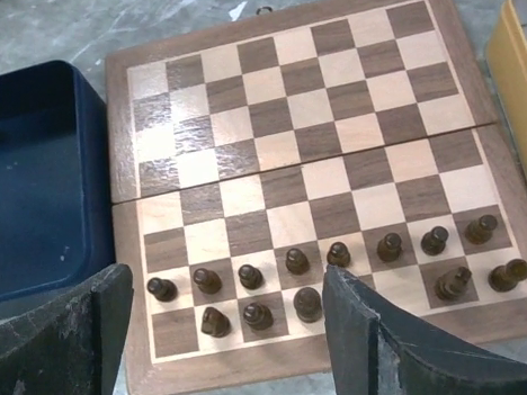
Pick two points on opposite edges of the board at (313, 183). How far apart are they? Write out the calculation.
Physical size ≈ 28.6 cm
Endpoints: (114, 219), (508, 149)
Size in the image = √((508 − 114)² + (219 − 149)²) = 400 px
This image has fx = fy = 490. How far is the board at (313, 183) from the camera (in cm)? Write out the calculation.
Distance from the camera = focal length × physical size ÷ size in the image = 490 × 28.6 ÷ 400 = 35.0 cm
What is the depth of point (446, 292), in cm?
29.7
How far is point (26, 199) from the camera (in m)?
0.415
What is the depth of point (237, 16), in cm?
44.3
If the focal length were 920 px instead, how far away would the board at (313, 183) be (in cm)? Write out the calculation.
Distance from the camera = focal length × physical size ÷ size in the image = 920 × 28.6 ÷ 400 = 65.8 cm
